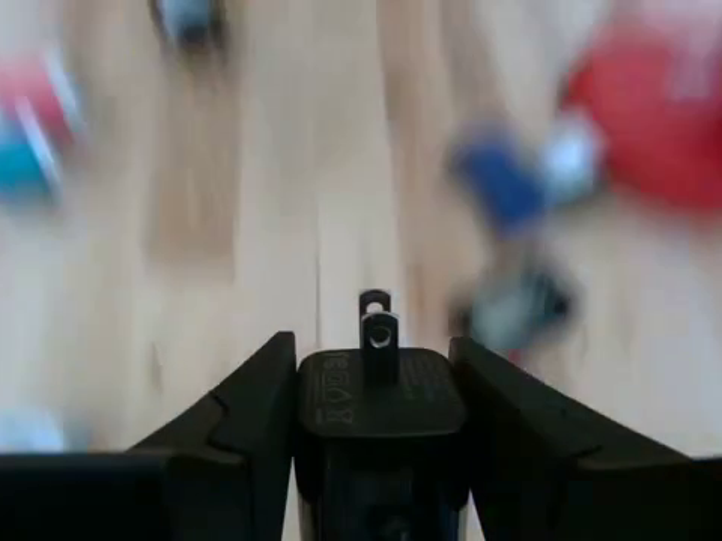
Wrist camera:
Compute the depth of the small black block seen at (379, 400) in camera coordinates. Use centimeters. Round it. 8 cm.
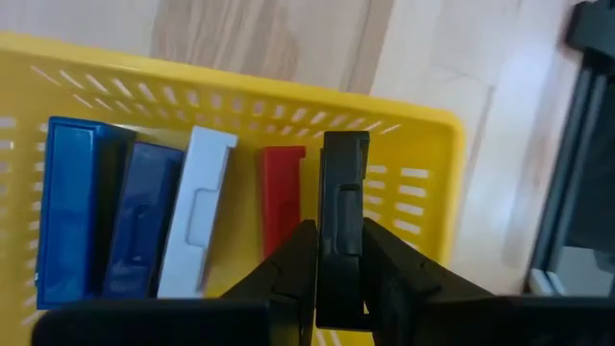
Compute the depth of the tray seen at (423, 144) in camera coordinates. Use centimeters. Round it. 11 cm.
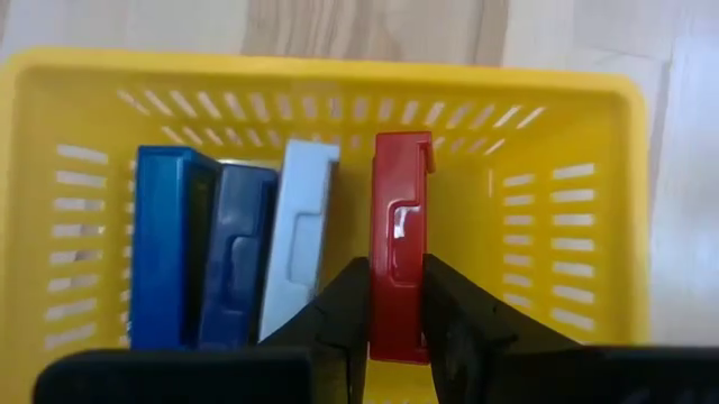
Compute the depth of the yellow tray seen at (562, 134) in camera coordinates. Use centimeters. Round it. 11 cm.
